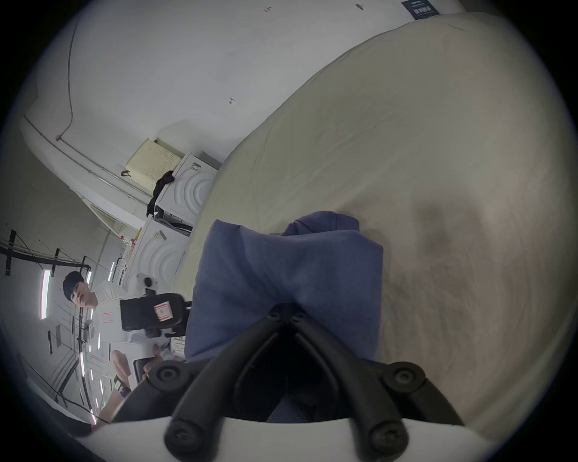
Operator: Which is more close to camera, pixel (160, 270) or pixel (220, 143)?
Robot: Pixel (160, 270)
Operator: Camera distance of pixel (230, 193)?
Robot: Roughly 20.3 inches
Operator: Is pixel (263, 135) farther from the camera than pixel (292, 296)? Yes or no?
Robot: Yes
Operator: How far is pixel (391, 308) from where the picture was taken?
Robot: Roughly 3.3 inches
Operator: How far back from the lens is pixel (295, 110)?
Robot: Roughly 17.2 inches
